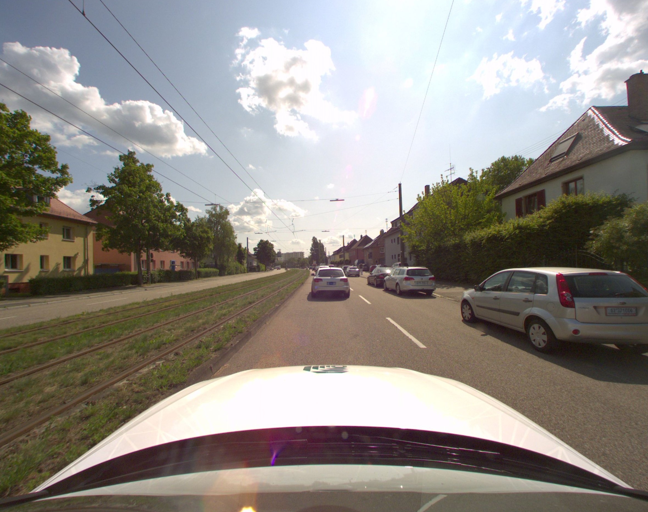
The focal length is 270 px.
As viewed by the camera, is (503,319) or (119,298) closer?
(503,319)

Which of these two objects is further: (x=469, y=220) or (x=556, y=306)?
(x=469, y=220)

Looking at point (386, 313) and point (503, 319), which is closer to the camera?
point (503, 319)

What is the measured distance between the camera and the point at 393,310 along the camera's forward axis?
894cm

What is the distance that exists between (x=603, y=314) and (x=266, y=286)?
1726 centimetres

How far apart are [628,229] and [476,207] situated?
14.6 meters

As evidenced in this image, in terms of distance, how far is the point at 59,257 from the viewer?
24.4 meters

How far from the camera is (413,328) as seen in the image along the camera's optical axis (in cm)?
637

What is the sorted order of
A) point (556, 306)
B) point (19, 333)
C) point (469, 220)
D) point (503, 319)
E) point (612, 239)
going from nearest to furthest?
point (556, 306) → point (503, 319) → point (19, 333) → point (612, 239) → point (469, 220)

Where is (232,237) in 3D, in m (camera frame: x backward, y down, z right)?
(-59.20, -3.89, -20.23)

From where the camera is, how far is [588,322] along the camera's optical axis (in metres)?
4.13

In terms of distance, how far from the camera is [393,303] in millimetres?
10627

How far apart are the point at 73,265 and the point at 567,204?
38.6 m

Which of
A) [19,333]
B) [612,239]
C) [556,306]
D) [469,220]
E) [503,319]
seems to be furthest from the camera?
[469,220]

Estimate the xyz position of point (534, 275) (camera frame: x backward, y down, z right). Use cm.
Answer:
(-507, 37, 397)

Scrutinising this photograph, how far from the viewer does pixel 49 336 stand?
18.8 ft

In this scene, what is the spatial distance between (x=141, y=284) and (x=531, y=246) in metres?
32.2

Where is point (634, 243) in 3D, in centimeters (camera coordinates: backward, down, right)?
(-812, -35, 929)

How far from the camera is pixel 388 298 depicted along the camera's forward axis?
12.2 m

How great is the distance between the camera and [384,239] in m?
51.7

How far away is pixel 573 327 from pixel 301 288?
14958mm

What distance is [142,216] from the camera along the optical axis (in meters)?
23.7

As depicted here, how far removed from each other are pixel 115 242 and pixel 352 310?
91.9ft
